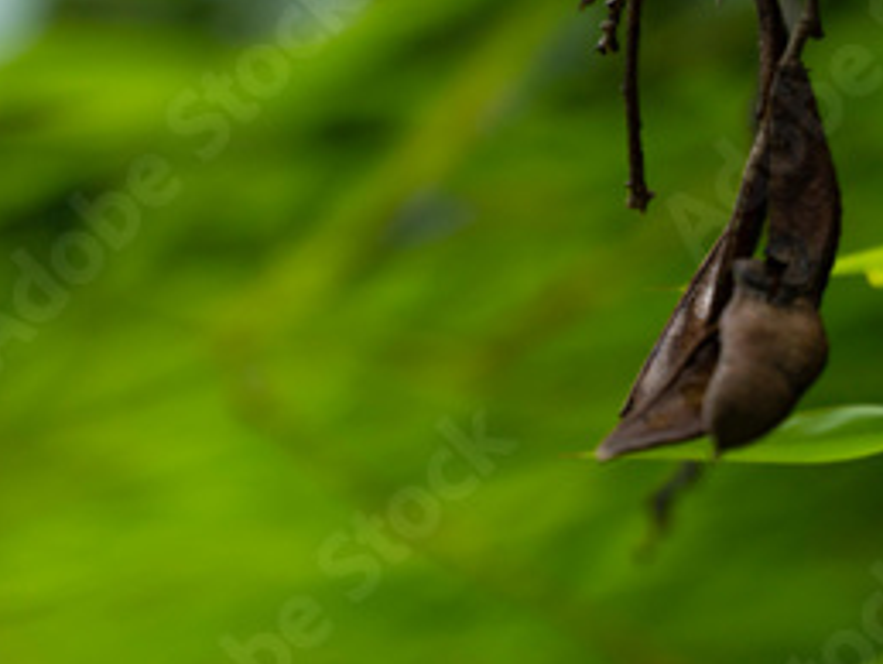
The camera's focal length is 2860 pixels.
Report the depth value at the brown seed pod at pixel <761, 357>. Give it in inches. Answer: Roughly 17.4in from the viewpoint.
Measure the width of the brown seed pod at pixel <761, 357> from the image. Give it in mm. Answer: About 16mm across.
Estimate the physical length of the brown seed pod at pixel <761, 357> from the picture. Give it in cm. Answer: I'd say 2.7cm.
